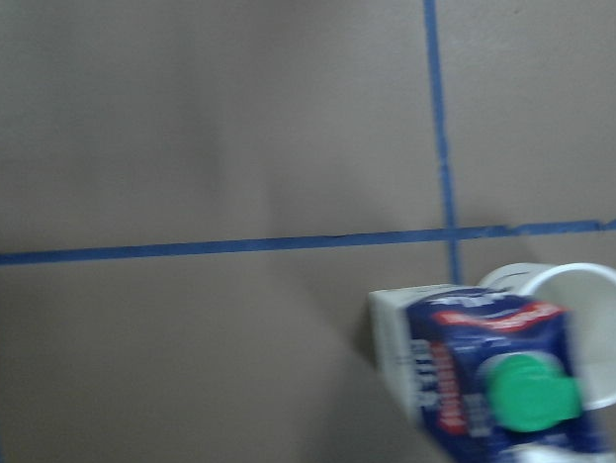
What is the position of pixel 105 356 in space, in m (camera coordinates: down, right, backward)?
(0.103, -0.167, -0.378)

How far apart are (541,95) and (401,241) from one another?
17.0cm

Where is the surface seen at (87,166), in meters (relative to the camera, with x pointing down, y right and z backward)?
(-0.054, -0.183, -0.382)

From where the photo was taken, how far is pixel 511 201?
1.260 feet

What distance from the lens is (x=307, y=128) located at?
38.4cm

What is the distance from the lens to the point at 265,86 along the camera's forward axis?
1.262 feet

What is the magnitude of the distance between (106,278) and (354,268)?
0.206m

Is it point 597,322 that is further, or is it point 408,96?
point 408,96

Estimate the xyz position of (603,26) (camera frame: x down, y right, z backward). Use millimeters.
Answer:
(-174, 250, -388)

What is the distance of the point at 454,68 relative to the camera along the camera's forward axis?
0.386 metres

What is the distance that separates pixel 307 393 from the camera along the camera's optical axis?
379mm

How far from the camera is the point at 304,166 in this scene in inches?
15.10

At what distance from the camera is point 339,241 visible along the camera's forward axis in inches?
15.11

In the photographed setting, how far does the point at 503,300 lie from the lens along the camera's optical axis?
10.06 inches

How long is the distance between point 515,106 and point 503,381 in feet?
0.855

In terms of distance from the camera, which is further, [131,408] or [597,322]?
[131,408]

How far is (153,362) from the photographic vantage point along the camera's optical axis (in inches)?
14.90

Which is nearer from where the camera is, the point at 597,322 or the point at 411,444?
the point at 597,322

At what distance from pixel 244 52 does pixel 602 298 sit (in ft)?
1.087

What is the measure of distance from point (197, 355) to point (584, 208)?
13.57 inches

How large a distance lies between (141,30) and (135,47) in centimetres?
1.6
